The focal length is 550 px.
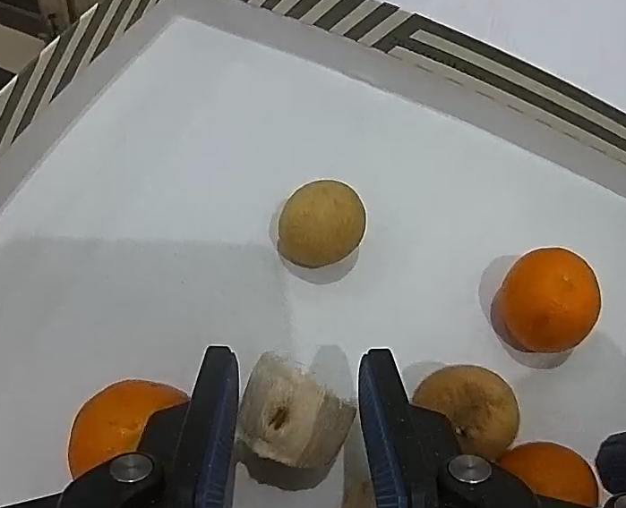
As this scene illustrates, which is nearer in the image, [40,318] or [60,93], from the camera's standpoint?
[40,318]

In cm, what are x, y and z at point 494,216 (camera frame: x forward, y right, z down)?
(18.7, 6.4, -1.3)

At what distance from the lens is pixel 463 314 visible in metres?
0.165

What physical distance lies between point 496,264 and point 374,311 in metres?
0.047

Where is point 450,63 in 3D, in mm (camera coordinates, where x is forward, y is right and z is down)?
(193, 51, -71)

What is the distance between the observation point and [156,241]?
161 millimetres

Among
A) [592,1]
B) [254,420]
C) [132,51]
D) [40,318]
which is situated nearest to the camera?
[254,420]

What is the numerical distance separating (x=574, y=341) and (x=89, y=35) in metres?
0.182

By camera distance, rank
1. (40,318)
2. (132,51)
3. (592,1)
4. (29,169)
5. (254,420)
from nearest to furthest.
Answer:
(254,420) < (40,318) < (29,169) < (132,51) < (592,1)

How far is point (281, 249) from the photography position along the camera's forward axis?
0.547 ft

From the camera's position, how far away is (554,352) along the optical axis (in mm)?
155

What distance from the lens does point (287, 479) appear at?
0.435 ft

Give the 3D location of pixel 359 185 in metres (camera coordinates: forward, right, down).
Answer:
(0.184, 0.016, -0.023)

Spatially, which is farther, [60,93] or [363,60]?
[363,60]

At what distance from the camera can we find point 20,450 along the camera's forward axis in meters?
0.123

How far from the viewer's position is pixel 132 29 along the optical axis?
18.8 cm

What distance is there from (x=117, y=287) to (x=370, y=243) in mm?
78

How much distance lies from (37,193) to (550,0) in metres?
0.293

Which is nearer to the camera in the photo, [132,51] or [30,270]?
[30,270]

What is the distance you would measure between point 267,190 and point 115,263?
2.12 inches

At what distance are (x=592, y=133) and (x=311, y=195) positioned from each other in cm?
11.8

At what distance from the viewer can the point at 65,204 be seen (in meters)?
0.162

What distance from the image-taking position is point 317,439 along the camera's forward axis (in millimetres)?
122
